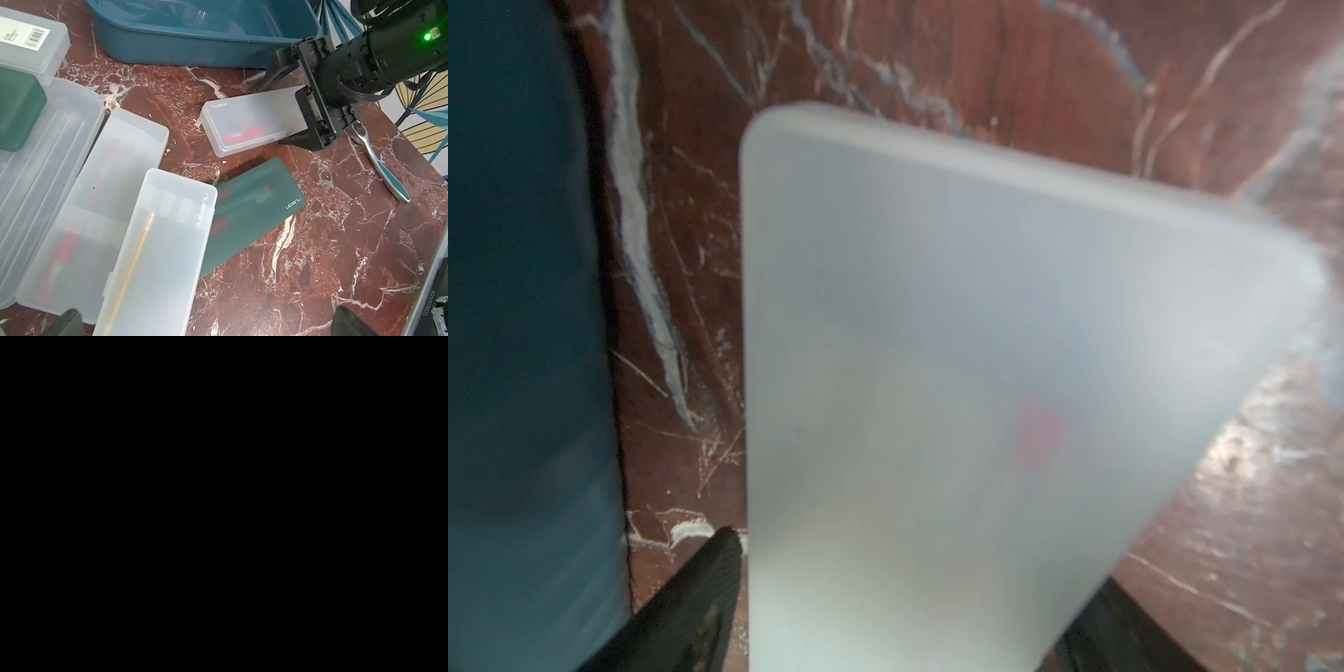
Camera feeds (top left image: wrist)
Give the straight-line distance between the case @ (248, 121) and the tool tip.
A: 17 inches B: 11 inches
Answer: B
